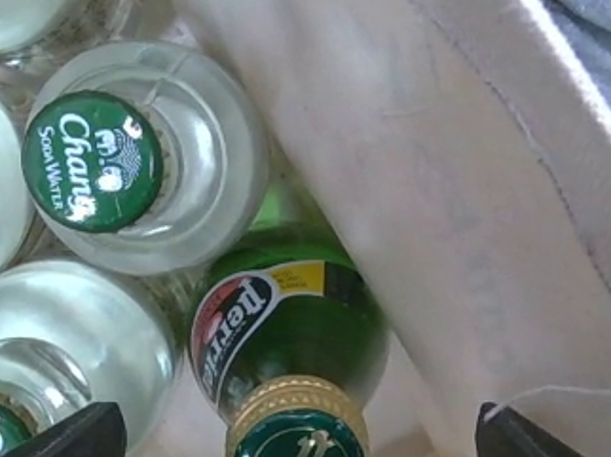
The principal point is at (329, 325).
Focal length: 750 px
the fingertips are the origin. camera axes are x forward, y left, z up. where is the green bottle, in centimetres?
(3.3, 0.3, 1.5)

